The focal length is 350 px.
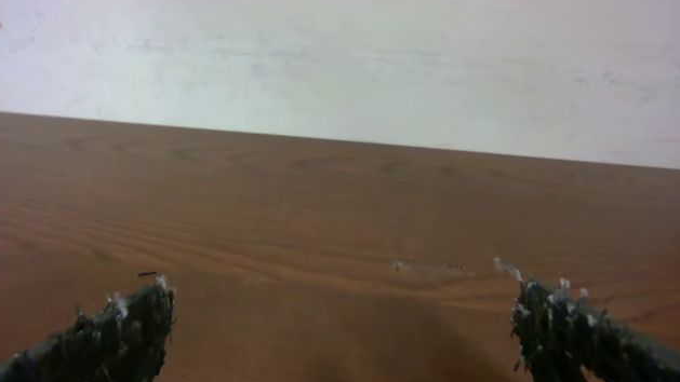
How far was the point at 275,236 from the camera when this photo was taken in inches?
15.28

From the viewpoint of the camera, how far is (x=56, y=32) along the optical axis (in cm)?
59.8

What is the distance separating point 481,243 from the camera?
0.393 meters

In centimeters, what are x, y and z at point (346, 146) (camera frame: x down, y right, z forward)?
(-7.7, 1.1, 60.6)

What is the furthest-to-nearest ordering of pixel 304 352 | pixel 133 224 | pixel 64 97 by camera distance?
pixel 64 97
pixel 133 224
pixel 304 352

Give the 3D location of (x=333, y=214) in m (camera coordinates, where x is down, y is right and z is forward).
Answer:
(0.028, -0.008, 0.431)

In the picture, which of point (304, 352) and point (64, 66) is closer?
point (304, 352)

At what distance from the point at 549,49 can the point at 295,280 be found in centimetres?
49.2

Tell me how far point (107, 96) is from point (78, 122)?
2.99 inches

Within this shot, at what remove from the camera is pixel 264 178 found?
1.632 feet

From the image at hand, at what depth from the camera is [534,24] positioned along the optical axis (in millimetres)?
502

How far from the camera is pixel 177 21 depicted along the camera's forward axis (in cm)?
56.2

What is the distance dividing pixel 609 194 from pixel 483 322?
342 millimetres

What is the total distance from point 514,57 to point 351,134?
10.90 inches

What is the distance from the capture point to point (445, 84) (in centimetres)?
55.8

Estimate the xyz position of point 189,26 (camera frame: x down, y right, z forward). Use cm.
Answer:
(-27.0, -24.6, 56.4)

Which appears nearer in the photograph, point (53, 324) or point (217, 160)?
point (53, 324)

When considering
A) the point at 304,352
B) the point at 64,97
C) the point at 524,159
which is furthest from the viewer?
the point at 64,97

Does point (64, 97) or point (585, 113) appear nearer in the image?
point (585, 113)

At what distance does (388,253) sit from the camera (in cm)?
37.3

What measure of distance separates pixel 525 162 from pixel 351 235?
35.9cm

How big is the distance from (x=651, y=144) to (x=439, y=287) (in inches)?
19.41

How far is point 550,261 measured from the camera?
371 mm
